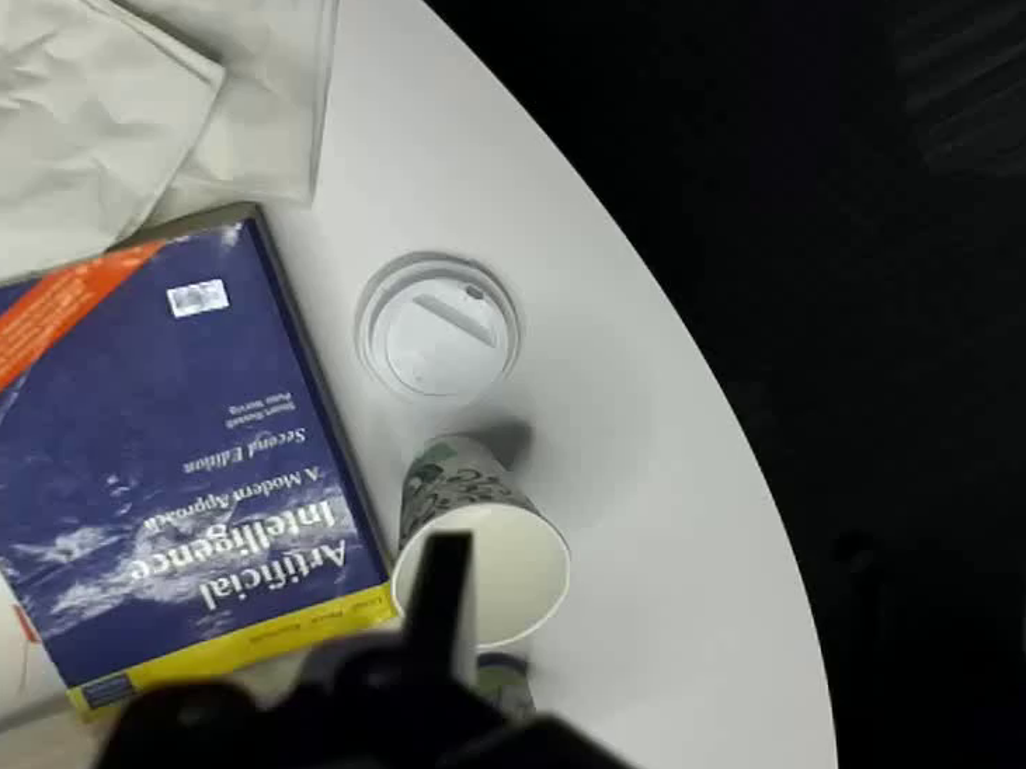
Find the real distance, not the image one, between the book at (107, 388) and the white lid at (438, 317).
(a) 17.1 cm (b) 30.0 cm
(a) 17.1 cm

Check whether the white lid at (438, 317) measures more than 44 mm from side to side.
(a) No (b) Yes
(b) Yes

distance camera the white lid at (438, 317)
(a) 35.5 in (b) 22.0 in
(b) 22.0 in

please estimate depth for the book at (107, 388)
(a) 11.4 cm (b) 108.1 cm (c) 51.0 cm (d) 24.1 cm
(c) 51.0 cm

